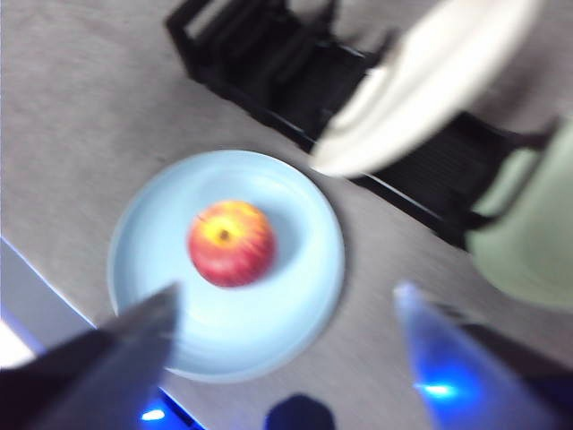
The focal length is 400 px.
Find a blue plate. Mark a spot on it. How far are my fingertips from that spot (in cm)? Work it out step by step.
Where the fingertips would meet: pixel (293, 291), depth ≈ 13.4 cm
Blue plate: pixel (237, 333), depth ≈ 34.5 cm
Ahead = object depth − fingertip depth = 34.5 − 13.4 = 21.1 cm
Right of the fingertips ≈ -4.8 cm
Down from the fingertips ≈ 7.7 cm
Straight-line distance = √(ahead² + right² + down²) = √(21.1² + (-4.8)² + 7.7²) = 23.0 cm
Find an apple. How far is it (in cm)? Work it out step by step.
Location: (231, 236)
Edges: (191, 259), (271, 228)
Size in the image = √((271 − 191)² + (259 − 228)²) = 86 px
True size ≈ 6.5 cm
Depth = focal length × true size / size in the image = 400 × 6.5 / 86 = 30.2 cm
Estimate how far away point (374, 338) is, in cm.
34.5
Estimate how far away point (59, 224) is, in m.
0.383
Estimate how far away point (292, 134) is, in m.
0.390
